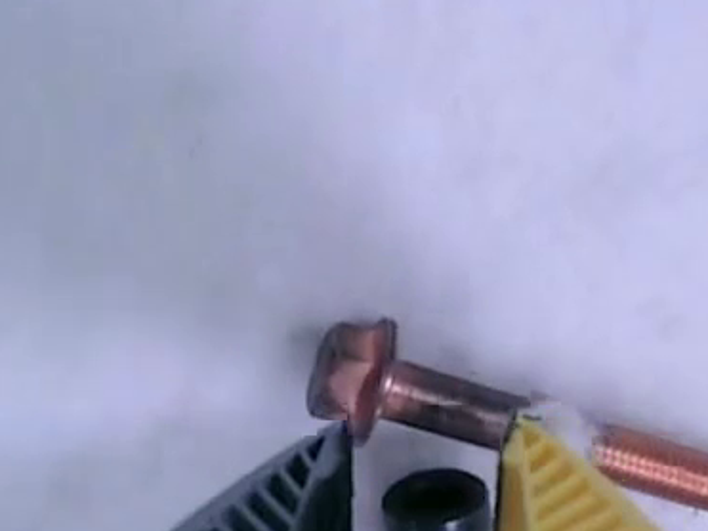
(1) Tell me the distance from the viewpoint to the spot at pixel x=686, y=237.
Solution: 13.0 cm
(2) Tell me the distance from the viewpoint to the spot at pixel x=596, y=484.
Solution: 10.6 cm
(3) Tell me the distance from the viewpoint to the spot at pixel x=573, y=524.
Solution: 10.0 cm
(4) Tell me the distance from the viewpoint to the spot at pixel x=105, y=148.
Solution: 13.0 cm
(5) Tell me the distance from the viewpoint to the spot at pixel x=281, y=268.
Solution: 13.4 cm
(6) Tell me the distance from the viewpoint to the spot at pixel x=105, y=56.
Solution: 12.6 cm
